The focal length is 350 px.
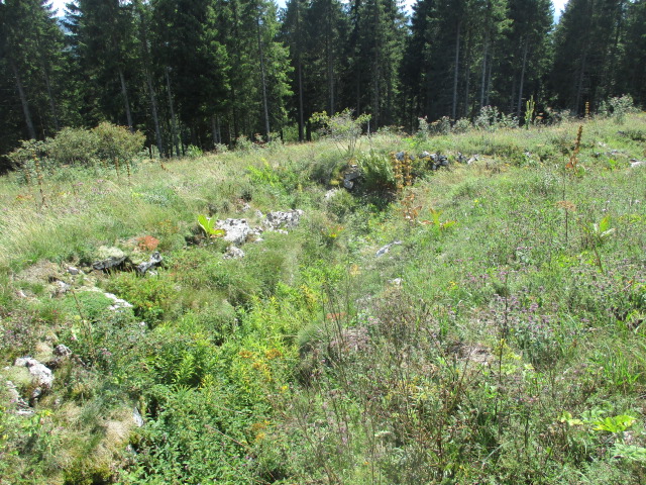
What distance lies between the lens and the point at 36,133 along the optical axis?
28.5 metres

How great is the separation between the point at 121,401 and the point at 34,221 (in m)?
4.37

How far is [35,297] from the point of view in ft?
14.4

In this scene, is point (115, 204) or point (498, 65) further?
point (498, 65)

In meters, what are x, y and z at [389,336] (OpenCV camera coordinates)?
(0.59, 0.85, 3.17)

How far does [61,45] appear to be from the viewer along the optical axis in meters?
26.8

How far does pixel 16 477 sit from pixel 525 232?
585 centimetres

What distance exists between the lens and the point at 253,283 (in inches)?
236

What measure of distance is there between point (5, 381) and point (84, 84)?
1212 inches

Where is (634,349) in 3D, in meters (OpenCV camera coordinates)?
(2.29, 0.78, 2.59)

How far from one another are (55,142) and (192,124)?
1361 centimetres

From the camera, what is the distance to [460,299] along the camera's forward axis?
376 cm

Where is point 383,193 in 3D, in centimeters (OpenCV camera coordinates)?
(186, -151, 1093)

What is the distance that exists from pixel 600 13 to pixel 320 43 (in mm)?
22322

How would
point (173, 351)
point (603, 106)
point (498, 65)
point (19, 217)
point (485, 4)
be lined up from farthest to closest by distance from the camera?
point (498, 65) → point (485, 4) → point (603, 106) → point (19, 217) → point (173, 351)

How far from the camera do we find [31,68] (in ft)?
81.8

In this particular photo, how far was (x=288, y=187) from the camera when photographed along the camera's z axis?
11.2 m

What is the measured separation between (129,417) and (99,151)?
12761 millimetres

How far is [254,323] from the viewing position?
16.0ft

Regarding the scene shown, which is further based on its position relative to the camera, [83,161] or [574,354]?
[83,161]

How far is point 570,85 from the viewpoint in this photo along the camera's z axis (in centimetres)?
3002

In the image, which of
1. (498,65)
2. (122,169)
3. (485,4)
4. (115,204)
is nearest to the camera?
(115,204)

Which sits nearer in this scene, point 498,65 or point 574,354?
point 574,354
